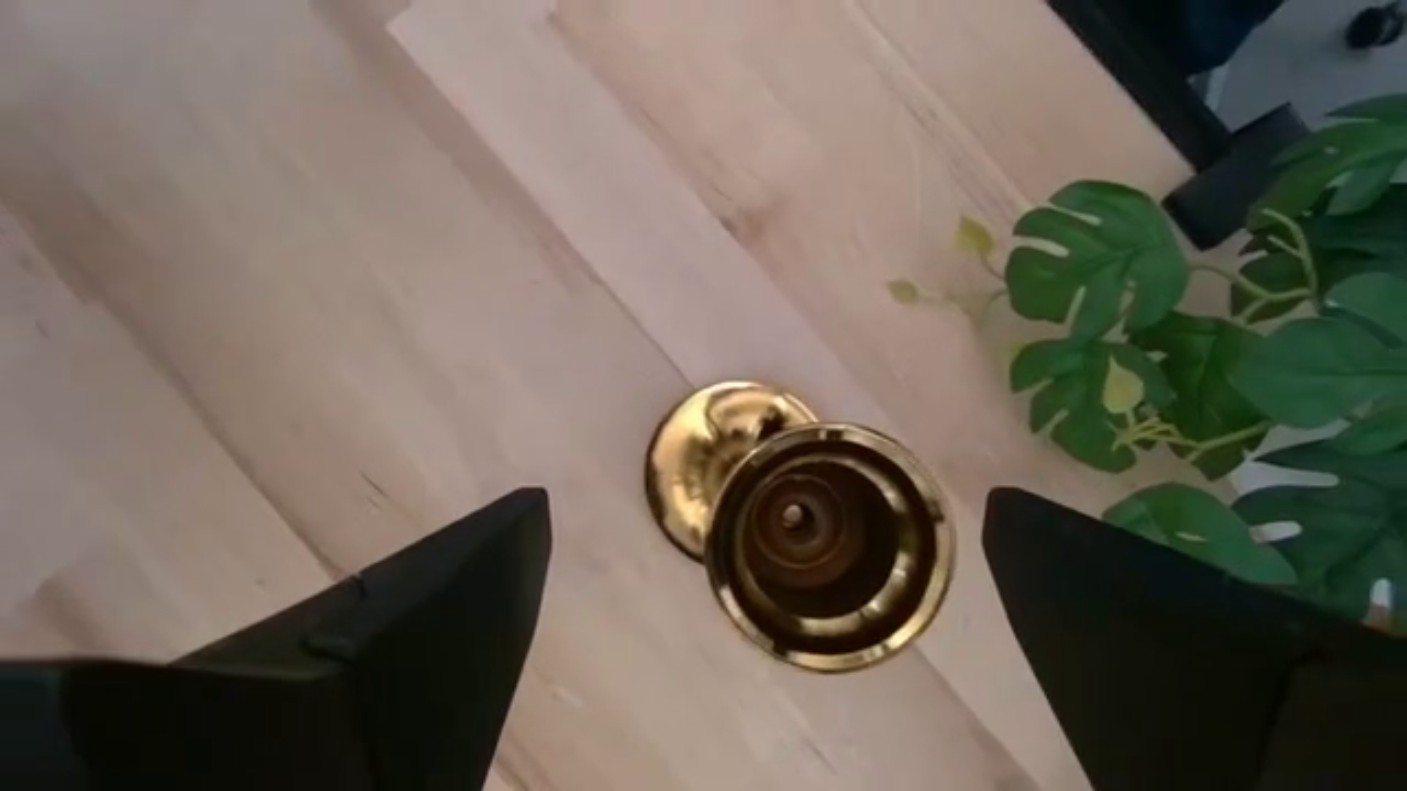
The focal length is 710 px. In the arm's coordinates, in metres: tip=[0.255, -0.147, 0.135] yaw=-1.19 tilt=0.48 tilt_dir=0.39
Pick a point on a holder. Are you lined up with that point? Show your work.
Holder: at (825, 539)
Spot straight below the gripper: (775, 526)
Offset right in the image ≈ 0.008 m
Offset up in the image ≈ -0.002 m
Image right, in the arm's axes = (cos(yaw), sin(yaw)) = (cos(-1.19), sin(-1.19)) = (0.372, -0.928)
Image up, in the arm's axes = (-sin(yaw), cos(yaw)) = (0.928, 0.372)
Move = offset right * image right + offset up * image up = 0.008 * (0.372, -0.928) + (-0.002) * (0.928, 0.372) = (0.001, -0.008) m
Goal = tip + move = (0.255, -0.147) + (0.001, -0.008) = (0.256, -0.155) m
Distance to move = sqrt(0.001^2 + (-0.008)^2) = 0.008 m
Lined up (within 0.02 m)? 0.008 < 0.02, so yes
